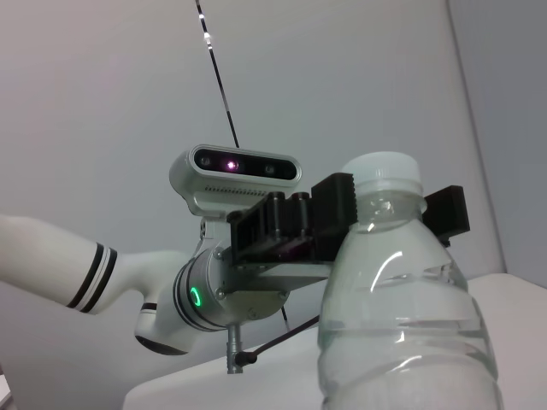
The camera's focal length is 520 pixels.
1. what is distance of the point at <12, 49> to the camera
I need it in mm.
It's about 701 millimeters away.
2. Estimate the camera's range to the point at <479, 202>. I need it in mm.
It's 801 millimeters away.
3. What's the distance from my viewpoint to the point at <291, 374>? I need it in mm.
Around 661 millimeters.
